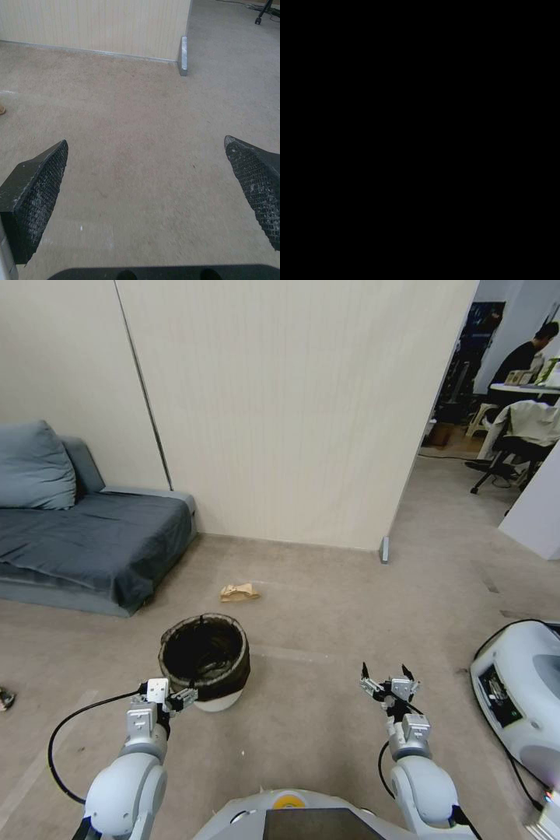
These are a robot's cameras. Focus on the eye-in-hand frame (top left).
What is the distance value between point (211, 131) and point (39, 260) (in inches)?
23.48

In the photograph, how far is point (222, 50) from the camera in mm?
1328

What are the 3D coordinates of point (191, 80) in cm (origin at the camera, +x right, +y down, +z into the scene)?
(25.4, -21.9, 94.8)

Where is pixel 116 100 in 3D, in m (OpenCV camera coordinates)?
(-0.094, -0.118, 0.756)

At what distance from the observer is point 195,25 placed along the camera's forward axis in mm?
1685

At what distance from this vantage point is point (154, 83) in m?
0.892

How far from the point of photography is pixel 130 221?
429 mm

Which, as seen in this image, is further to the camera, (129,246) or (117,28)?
(117,28)

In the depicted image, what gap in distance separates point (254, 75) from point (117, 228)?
104.3cm

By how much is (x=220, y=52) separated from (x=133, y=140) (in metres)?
0.974

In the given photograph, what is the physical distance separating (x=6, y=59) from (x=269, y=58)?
1.599m

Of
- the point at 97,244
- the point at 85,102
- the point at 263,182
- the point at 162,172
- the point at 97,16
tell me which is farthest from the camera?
the point at 97,16

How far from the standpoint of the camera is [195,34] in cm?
151.6

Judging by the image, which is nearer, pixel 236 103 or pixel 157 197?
pixel 157 197

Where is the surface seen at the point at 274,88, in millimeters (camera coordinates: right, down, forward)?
(695, -201, 1009)

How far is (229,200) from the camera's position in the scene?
50.0 centimetres

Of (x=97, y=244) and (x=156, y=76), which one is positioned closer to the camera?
(x=97, y=244)

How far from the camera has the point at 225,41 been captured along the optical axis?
4.855ft

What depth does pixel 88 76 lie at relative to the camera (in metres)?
0.863

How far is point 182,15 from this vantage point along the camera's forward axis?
985 mm

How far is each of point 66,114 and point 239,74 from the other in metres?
0.934

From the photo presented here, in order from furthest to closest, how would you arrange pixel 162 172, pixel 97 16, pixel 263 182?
1. pixel 97 16
2. pixel 162 172
3. pixel 263 182

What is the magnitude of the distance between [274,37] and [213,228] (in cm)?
183.2
